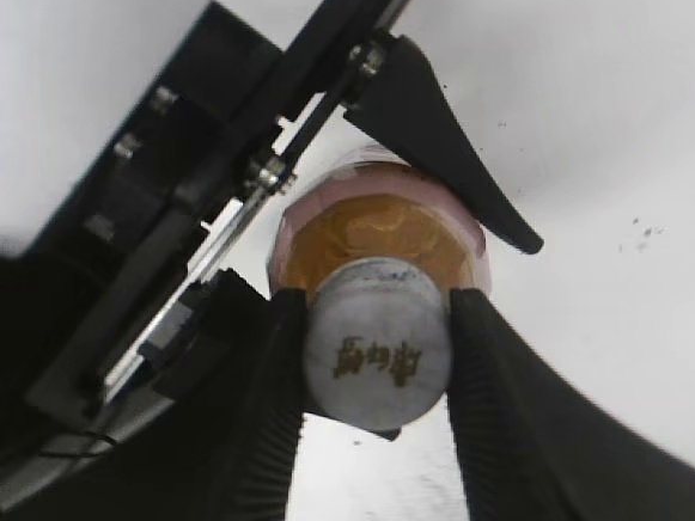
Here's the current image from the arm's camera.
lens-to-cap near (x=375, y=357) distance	10.5 centimetres
